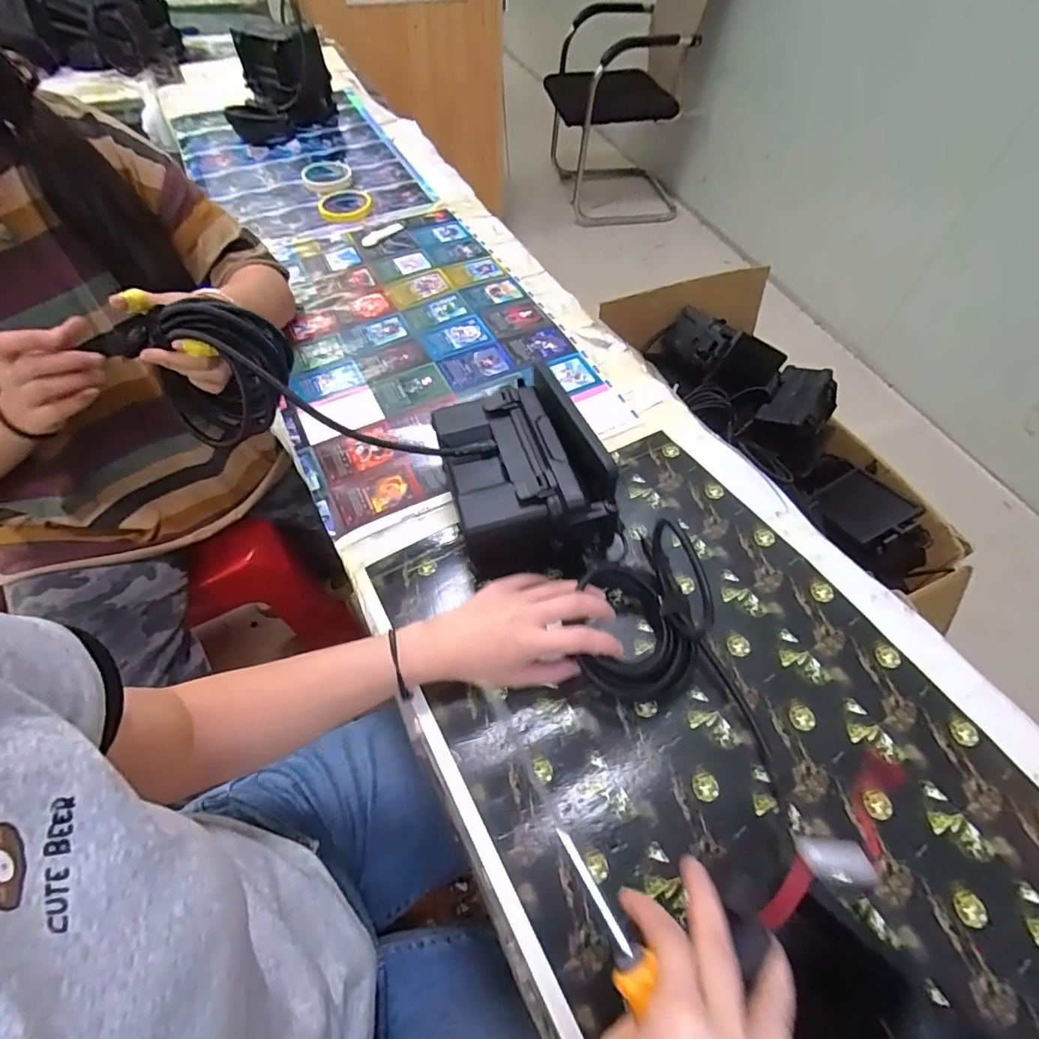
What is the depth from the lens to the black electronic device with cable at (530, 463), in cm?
51.5
